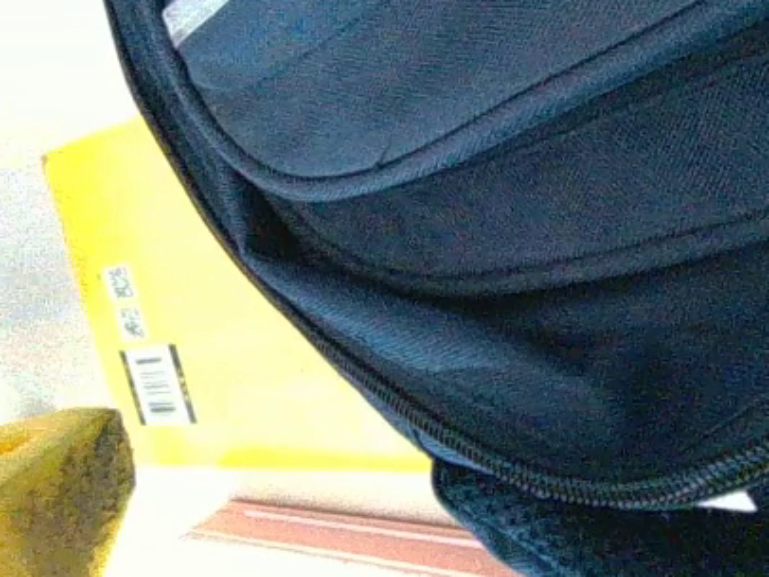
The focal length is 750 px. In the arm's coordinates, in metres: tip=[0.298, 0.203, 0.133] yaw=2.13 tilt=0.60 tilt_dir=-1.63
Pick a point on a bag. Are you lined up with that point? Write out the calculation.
Bag: at (625, 80)
Spot straight below the gripper: (623, 338)
Gap right in the picture ~ 0.001 m
Gap up in the picture ~ 0.047 m
Picture right, in the arm's axes = (cos(yaw), sin(yaw)) = (cos(2.13), sin(2.13)) = (-0.531, 0.848)
Picture up, in the arm's axes = (-sin(yaw), cos(yaw)) = (-0.848, -0.531)
Move = gap right * picture right + gap up * picture up = 0.001 * (-0.531, 0.848) + 0.047 * (-0.848, -0.531) = (-0.040, -0.024) m
Goal = tip + move = (0.298, 0.203) + (-0.040, -0.024) = (0.258, 0.179) m
Distance to move = sqrt((-0.040)**2 + (-0.024)**2) = 0.047 m
Lined up (within 0.02 m)? 0.047 >= 0.02, so no
